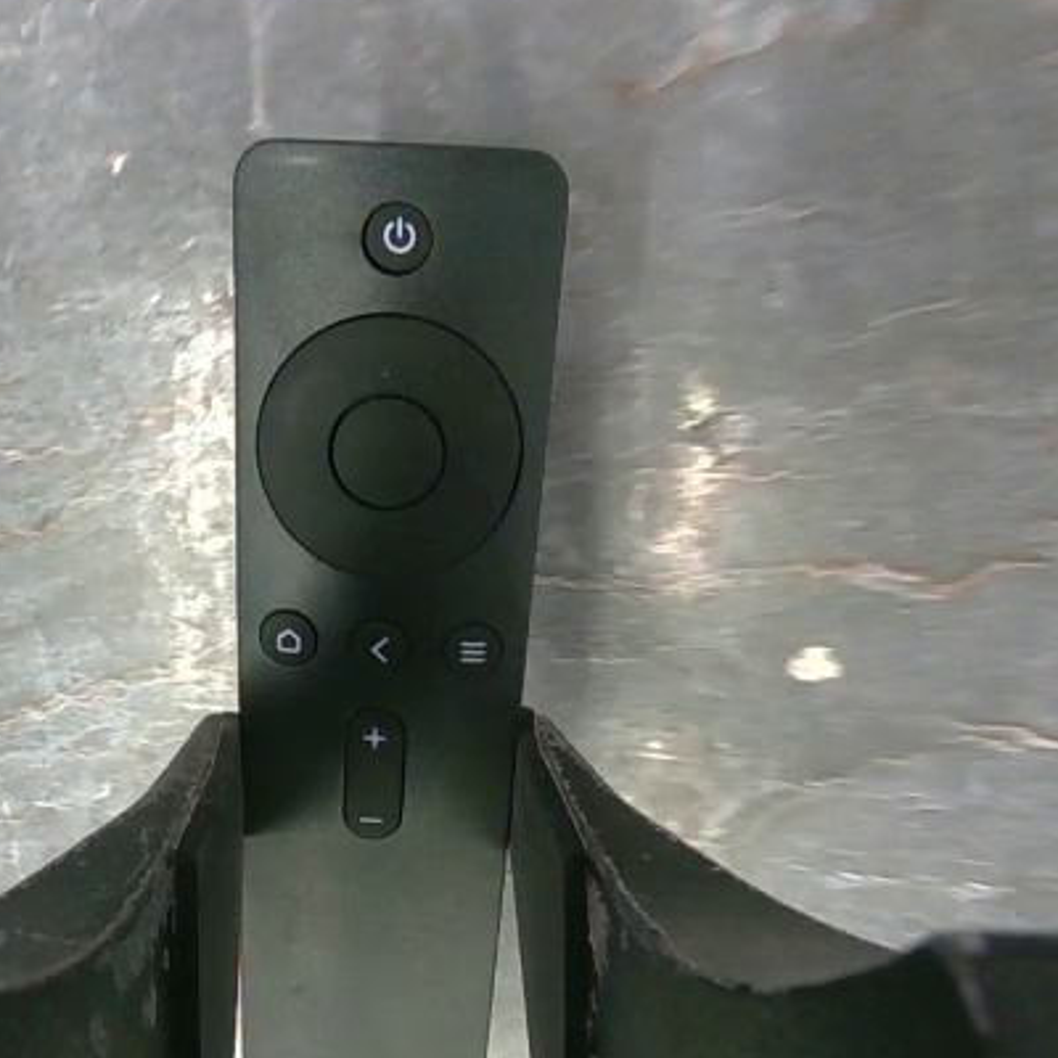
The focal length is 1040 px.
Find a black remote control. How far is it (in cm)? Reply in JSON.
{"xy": [398, 265], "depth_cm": 11.8}
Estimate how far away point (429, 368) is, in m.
0.12
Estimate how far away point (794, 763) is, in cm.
17.4
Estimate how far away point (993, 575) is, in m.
0.16
